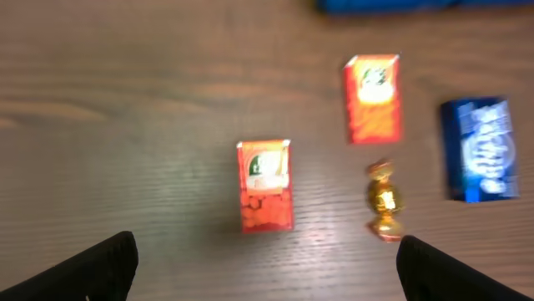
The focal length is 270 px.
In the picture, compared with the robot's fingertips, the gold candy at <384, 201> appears higher.
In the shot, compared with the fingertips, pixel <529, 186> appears higher.
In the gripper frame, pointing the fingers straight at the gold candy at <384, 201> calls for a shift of 3.4in to the right and 2.0in down.
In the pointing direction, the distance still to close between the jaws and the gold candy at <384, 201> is 4.0in.
